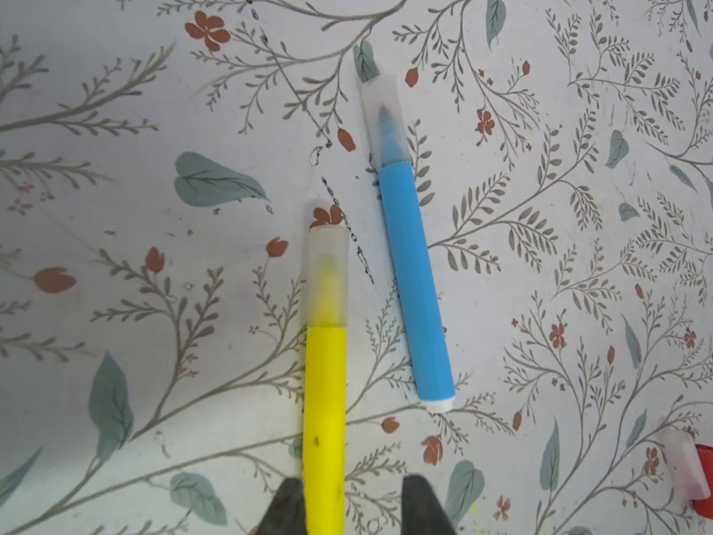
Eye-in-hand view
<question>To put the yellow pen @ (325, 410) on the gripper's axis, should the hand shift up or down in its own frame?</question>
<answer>down</answer>
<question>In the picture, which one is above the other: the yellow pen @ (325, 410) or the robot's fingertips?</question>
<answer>the yellow pen @ (325, 410)</answer>
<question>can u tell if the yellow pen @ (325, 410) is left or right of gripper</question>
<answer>left</answer>
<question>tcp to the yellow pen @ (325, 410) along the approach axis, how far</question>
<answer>4.8 cm</answer>
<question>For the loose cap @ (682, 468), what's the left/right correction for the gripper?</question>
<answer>19.8 cm right</answer>
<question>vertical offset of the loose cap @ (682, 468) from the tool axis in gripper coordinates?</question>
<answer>12.7 cm down</answer>
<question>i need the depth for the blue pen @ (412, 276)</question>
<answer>17.2 cm</answer>
